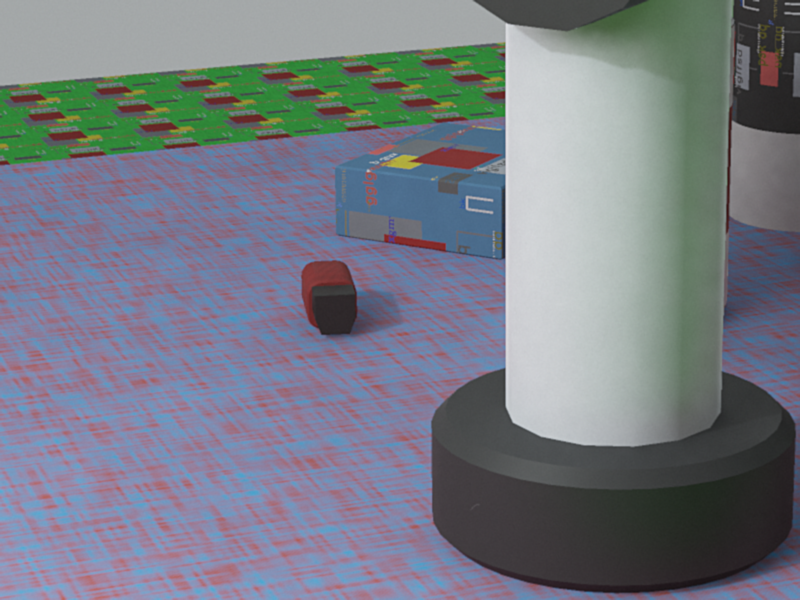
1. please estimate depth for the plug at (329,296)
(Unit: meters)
approx. 0.853 m
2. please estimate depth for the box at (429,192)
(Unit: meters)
approx. 0.957 m
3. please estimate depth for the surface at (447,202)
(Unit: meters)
approx. 0.954 m
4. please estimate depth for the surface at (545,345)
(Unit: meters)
approx. 0.654 m
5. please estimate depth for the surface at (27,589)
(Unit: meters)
approx. 0.655 m
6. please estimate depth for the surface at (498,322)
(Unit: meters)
approx. 0.874 m
